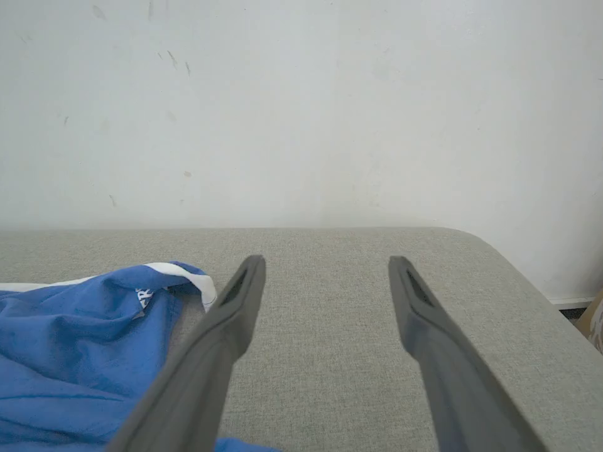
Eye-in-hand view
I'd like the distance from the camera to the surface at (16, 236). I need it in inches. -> Depth: 16.4 inches.
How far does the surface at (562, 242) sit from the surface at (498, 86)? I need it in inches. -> Estimated: 14.5 inches.
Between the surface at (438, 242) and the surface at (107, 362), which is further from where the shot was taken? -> The surface at (438, 242), by depth.
